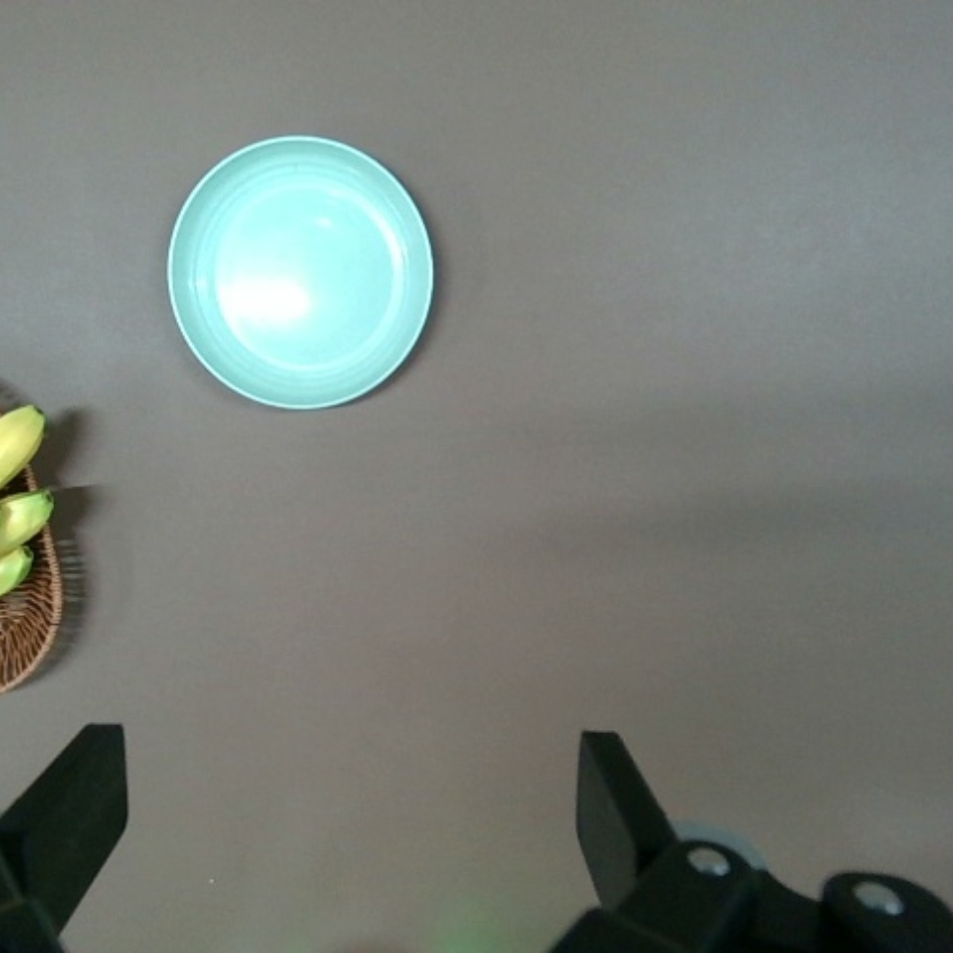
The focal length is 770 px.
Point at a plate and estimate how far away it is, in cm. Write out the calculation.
Pixel: (300, 269)
Endpoints: (299, 137), (299, 408)
Apparent span = 408 - 137 = 271 px
Actual span ~ 19.8 cm
Distance from the camera = focal length * actual span / apparent span = 770 * 19.8 / 271 = 56.3 cm
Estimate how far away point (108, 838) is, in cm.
14.5
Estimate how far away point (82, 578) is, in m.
0.64
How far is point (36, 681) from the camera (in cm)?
66.2
